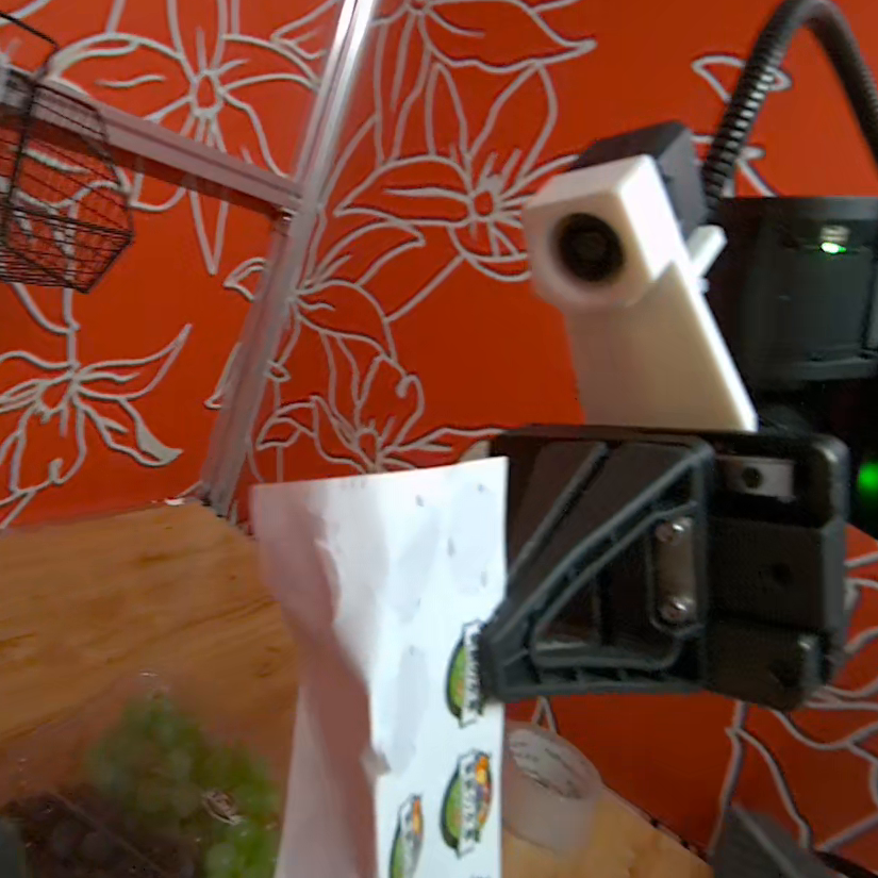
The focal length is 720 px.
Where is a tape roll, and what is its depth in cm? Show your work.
Location: (551, 777)
Edge pixels: (530, 840), (560, 738)
Span in the image = √((560 - 530)² + (840 - 738)²) = 106 px
Actual span ≈ 8.8 cm
Depth = focal length · actual span / span in the image = 720 · 8.8 / 106 = 59.8 cm
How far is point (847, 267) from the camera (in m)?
0.249
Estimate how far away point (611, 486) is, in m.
0.201
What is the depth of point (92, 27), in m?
0.622
